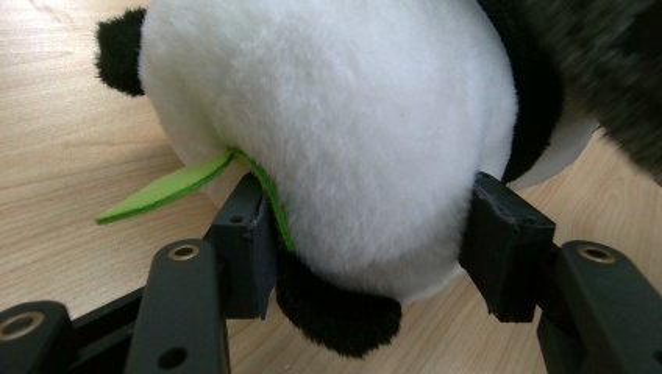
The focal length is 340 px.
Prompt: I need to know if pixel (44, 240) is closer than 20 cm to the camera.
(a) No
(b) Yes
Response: b

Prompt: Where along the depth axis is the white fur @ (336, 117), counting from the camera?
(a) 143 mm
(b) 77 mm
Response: b

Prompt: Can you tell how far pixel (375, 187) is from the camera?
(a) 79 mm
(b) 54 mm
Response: a

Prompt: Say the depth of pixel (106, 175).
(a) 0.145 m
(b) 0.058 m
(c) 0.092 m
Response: a

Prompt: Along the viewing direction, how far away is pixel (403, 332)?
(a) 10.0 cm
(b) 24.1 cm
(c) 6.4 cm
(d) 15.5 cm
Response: d

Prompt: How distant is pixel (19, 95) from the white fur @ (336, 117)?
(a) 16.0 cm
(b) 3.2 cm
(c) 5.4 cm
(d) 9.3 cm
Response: a

